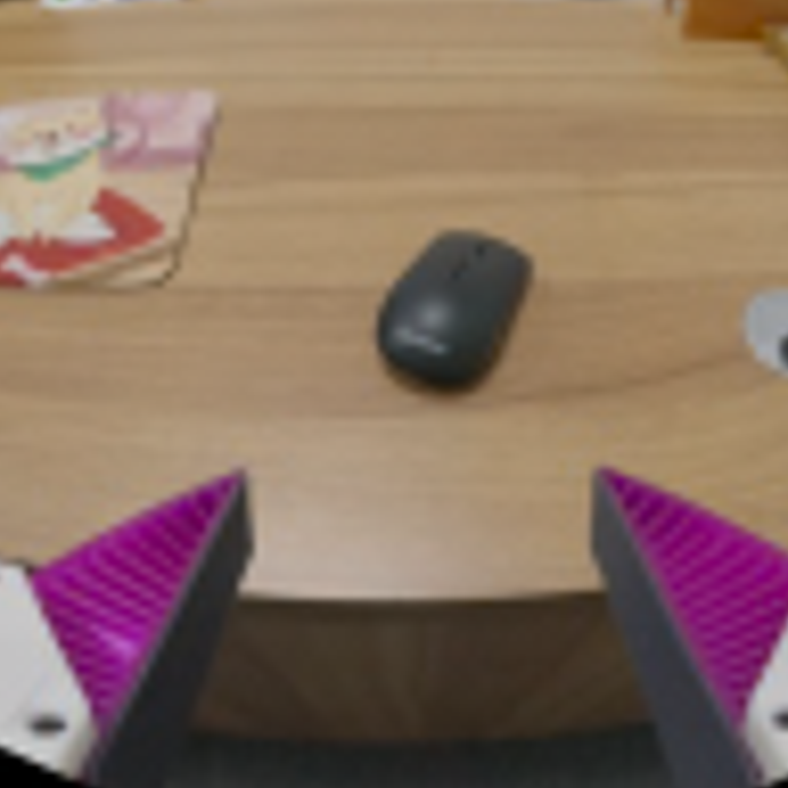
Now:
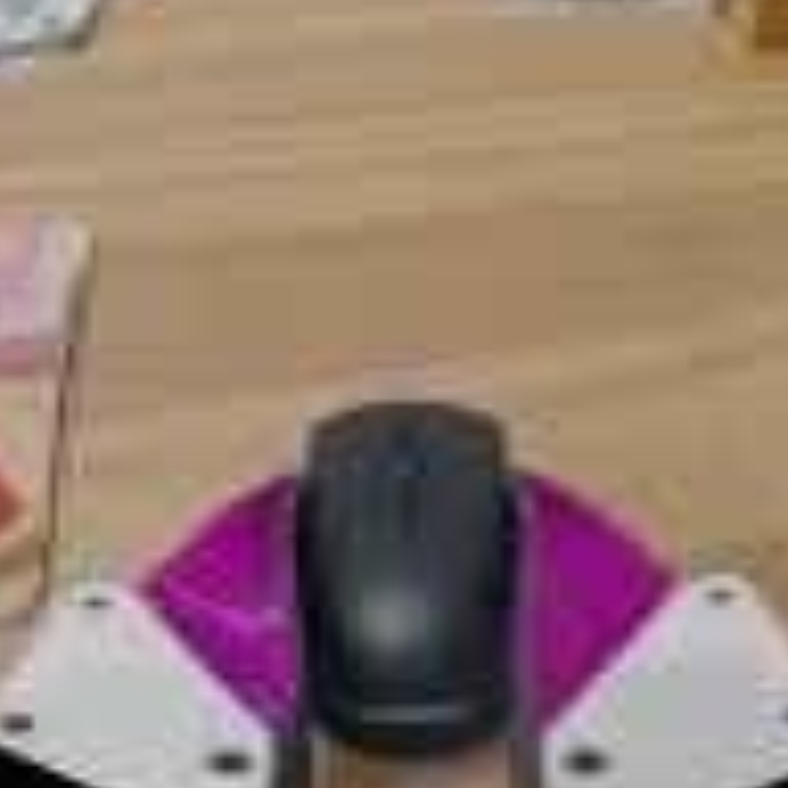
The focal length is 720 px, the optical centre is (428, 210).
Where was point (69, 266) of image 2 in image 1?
[203, 113]
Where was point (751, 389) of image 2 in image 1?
[617, 211]
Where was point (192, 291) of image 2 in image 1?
[284, 130]
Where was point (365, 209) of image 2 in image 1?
[395, 98]
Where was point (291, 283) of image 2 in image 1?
[345, 130]
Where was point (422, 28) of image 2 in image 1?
[449, 2]
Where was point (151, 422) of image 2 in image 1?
[254, 190]
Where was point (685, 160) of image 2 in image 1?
[609, 92]
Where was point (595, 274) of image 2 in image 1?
[531, 143]
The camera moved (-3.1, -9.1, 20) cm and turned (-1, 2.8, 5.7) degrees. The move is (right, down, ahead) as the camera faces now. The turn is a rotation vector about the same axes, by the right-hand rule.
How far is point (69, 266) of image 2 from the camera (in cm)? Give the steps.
Match in image 1: (203, 113)
Lens distortion: too large to triangulate
Depth by eye ≈ 31.4 cm
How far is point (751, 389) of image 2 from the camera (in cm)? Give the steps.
Match in image 1: (617, 211)
Lens distortion: too large to triangulate
Depth by eye ≈ 26.4 cm
